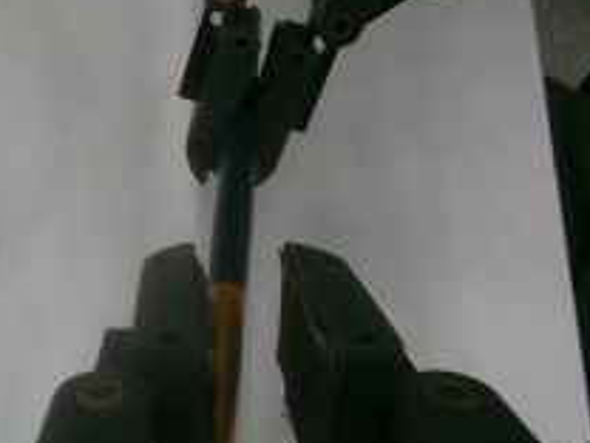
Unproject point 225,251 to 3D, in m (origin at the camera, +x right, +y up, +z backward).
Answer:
(-0.012, -0.005, -0.105)

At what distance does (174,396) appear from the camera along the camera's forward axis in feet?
0.235

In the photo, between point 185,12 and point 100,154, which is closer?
point 100,154

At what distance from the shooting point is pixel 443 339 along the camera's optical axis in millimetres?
209

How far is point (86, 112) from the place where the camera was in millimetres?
193

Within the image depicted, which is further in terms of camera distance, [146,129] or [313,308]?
[146,129]

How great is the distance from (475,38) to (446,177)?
6.4 centimetres

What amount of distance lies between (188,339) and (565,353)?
7.19 inches

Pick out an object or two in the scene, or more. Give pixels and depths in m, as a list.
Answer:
- makeup brush [231,222]: 0.113 m

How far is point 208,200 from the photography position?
0.646ft

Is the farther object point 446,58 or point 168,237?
point 446,58

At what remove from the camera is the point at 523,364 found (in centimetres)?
21.6

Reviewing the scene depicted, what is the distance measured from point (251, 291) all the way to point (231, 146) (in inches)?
2.29

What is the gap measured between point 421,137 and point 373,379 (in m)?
0.168

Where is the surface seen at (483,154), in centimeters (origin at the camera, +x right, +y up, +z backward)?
(6.6, 2.4, -24.1)

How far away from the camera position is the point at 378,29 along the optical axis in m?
0.245

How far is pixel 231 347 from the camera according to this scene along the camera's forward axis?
0.093 metres

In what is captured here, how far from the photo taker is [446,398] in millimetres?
74
